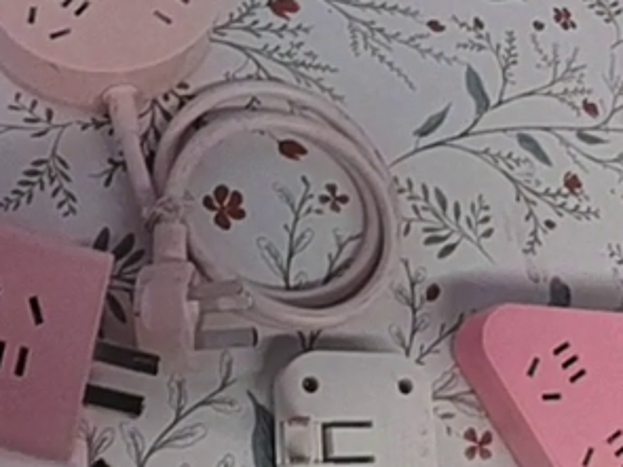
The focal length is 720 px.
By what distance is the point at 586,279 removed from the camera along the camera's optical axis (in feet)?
1.05

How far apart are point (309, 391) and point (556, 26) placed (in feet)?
0.84

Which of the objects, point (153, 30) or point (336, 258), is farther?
point (336, 258)

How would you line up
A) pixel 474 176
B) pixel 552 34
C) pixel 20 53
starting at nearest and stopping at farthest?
pixel 20 53 → pixel 474 176 → pixel 552 34

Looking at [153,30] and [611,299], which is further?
[611,299]

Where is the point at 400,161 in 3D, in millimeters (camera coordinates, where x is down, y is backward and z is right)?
(-31, -311, 39)

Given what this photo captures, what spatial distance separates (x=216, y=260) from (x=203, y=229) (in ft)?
0.08

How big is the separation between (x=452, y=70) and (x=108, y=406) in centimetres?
22.8

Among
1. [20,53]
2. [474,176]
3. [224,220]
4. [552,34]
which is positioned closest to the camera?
[20,53]

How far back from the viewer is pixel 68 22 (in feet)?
0.82

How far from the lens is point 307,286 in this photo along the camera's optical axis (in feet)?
0.91

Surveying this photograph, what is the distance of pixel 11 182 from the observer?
0.25m

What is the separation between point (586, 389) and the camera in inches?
10.13

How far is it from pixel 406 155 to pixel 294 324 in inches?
4.09

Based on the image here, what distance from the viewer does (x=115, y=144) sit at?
0.27m

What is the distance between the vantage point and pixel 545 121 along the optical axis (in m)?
0.35

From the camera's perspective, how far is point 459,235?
30.6 centimetres

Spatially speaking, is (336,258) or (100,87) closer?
(100,87)

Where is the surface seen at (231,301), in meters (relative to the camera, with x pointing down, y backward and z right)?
(0.022, -0.237, -0.027)

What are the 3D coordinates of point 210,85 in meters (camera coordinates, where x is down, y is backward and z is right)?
(-0.061, -0.294, -0.043)

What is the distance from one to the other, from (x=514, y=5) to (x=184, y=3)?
0.20 meters

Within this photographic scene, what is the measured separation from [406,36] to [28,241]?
21.7 cm

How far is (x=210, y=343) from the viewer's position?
23.0 cm
